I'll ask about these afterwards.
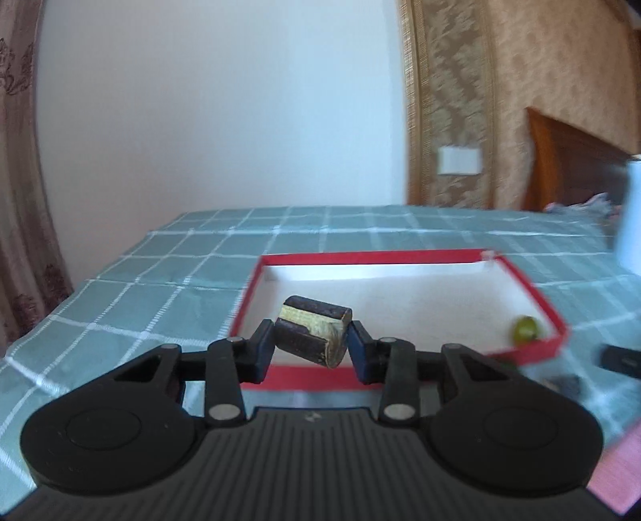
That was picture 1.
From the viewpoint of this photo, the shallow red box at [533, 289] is 26.9 centimeters away.
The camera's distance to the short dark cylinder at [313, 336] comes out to 13.3 centimeters.
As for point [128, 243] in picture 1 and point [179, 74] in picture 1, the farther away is point [128, 243] in picture 1.
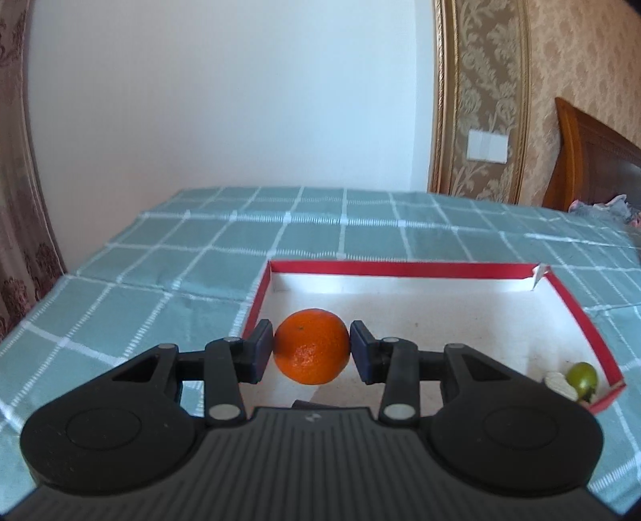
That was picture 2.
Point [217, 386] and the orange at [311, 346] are 6.3 centimeters apart.
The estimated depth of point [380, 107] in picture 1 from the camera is 85.3 centimeters.
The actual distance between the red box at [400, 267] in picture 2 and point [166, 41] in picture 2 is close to 79.3 centimeters.
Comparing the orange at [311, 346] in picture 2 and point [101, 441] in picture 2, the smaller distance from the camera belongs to point [101, 441] in picture 2.
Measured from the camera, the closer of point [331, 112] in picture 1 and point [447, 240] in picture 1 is point [447, 240] in picture 1.
